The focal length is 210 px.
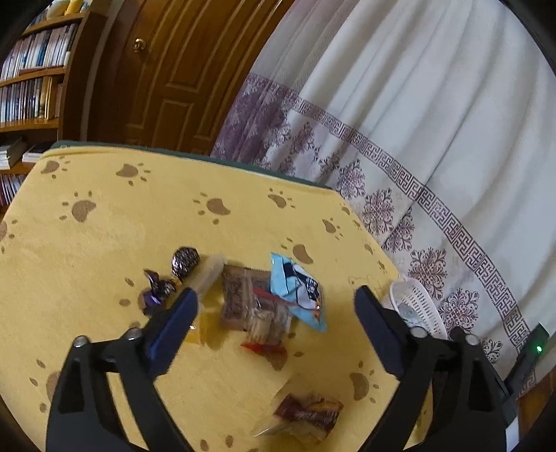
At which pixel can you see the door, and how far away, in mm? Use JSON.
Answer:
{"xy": [167, 70], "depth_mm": 737}

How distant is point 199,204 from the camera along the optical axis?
0.33m

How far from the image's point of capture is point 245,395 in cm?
16.9

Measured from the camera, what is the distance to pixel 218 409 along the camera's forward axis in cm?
14.6

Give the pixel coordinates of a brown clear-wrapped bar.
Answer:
(240, 299)

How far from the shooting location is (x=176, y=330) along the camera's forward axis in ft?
0.25

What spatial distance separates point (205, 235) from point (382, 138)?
54.0 centimetres

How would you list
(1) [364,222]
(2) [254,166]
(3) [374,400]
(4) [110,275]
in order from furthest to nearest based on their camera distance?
(1) [364,222] > (2) [254,166] > (3) [374,400] > (4) [110,275]

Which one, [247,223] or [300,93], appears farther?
[300,93]

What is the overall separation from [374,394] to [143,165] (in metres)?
0.54

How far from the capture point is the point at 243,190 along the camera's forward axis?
1.375 ft

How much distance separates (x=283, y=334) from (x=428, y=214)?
44.4cm

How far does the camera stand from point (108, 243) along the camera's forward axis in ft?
0.67

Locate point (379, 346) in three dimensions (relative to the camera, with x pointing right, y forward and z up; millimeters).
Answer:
(45, 75, -50)

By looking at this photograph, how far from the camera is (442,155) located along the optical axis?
0.37m

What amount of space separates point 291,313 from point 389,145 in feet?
1.73

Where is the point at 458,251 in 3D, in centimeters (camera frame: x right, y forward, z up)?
(38.6, 32.9, -4.5)

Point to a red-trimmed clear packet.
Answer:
(268, 329)

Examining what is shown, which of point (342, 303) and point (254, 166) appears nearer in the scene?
point (342, 303)

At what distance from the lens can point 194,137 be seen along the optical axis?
3.568 feet

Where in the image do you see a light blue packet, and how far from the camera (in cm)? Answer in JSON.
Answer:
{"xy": [298, 290], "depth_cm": 25.2}
